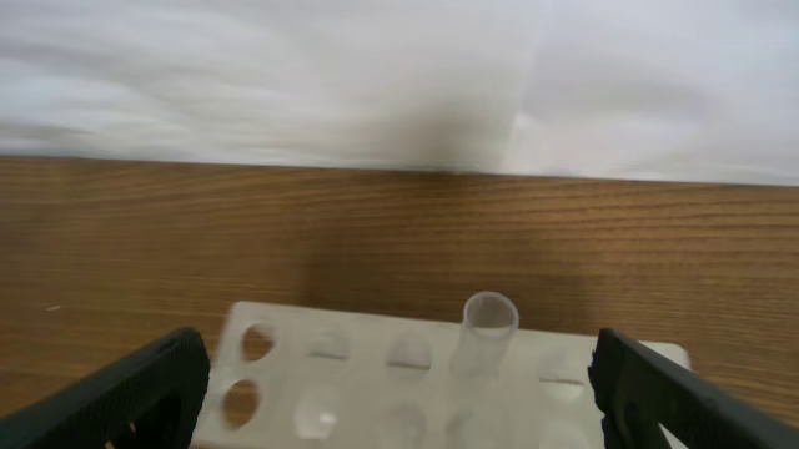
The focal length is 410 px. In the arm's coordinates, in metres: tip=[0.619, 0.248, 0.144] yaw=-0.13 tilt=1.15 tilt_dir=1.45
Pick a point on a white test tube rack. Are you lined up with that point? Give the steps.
White test tube rack: pixel (373, 373)
Spot straight below the gripper: (415, 393)
Error right in the picture ~ -0.016 m
Error up in the picture ~ 0.006 m
Picture right, in the arm's axes = (cos(yaw), sin(yaw)) = (cos(-0.13), sin(-0.13)) = (0.992, -0.130)
Picture up, in the arm's axes = (-sin(yaw), cos(yaw)) = (0.130, 0.992)
Move = error right * picture right + error up * picture up = -0.016 * (0.992, -0.130) + 0.006 * (0.130, 0.992) = (-0.015, 0.008) m
Goal = tip + move = (0.619, 0.248) + (-0.015, 0.008) = (0.604, 0.256) m
Distance to move = sqrt((-0.015)**2 + 0.008**2) = 0.017 m
Lined up (within 0.02 m)? 0.017 < 0.02, so yes
